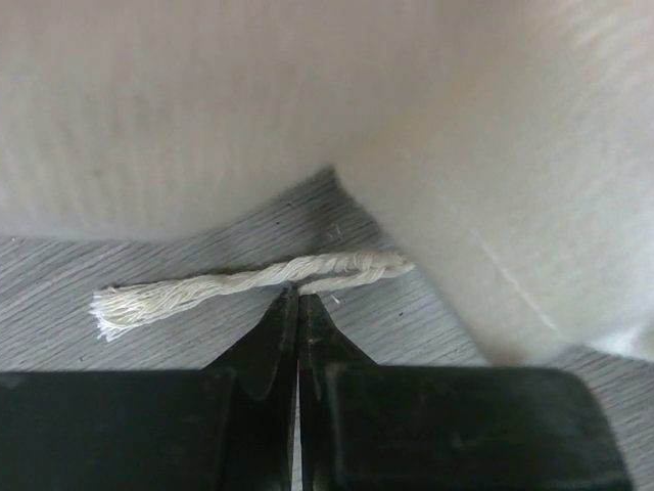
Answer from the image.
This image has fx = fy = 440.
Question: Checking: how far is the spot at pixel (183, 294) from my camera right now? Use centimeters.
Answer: Somewhere near 15.1 centimeters.

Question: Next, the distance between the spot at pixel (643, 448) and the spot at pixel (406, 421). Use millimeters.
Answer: Estimated: 180 millimeters.

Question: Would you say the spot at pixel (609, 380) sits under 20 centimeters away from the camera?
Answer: Yes

